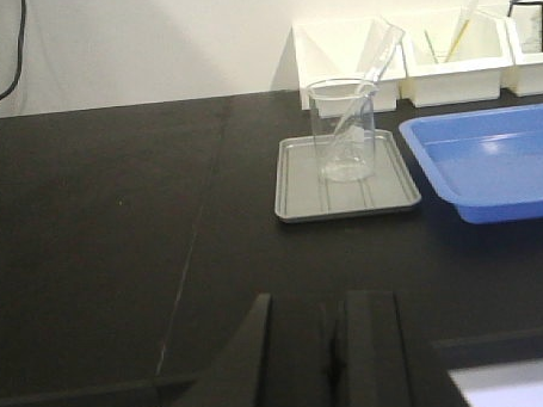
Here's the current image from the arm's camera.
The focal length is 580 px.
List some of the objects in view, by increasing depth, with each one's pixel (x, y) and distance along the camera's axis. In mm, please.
clear plastic beaker: [341, 112], 612 mm
gray tray: [301, 196], 617 mm
white plastic bin: [452, 55], 1028 mm
white plastic bin: [343, 48], 1048 mm

